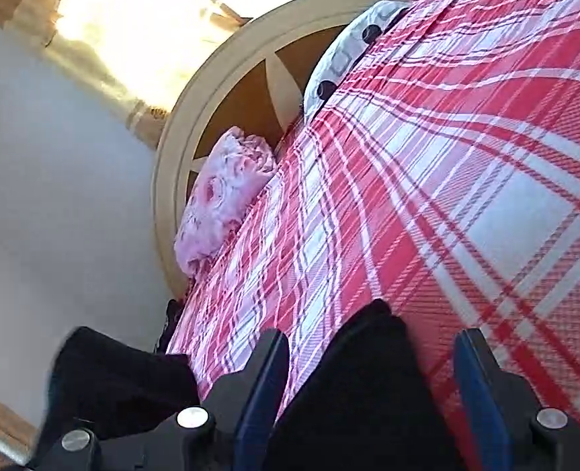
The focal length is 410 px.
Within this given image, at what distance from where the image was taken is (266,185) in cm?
141.1

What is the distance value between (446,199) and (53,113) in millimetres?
2253

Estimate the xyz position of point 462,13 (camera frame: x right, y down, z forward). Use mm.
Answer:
(297, -408, 627)

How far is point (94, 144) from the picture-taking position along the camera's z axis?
6.431 feet

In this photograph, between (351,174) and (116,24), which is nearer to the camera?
(351,174)

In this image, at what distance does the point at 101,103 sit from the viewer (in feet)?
6.204

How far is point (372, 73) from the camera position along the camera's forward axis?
0.976 metres

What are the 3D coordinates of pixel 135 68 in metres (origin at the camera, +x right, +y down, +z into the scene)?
(-0.796, -0.806, 1.834)

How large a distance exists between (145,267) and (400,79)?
1.832m

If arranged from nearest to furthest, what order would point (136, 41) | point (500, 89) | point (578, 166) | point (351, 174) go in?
point (578, 166) < point (500, 89) < point (351, 174) < point (136, 41)

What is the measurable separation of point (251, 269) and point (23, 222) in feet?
6.541

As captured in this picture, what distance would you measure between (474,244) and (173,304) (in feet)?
6.998

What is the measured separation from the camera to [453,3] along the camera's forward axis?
0.729 m

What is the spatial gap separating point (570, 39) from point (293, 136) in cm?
154.4

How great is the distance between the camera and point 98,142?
1.958 meters

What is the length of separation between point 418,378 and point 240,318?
18.93 inches

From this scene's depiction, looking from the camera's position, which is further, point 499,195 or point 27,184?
point 27,184

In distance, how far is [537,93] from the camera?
7.72 inches

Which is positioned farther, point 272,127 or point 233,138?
point 272,127

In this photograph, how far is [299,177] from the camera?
971mm

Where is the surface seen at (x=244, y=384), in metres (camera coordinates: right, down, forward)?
(-0.011, 0.033, 0.088)

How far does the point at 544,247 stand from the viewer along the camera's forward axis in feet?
0.474

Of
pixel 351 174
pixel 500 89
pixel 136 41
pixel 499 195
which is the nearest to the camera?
pixel 499 195
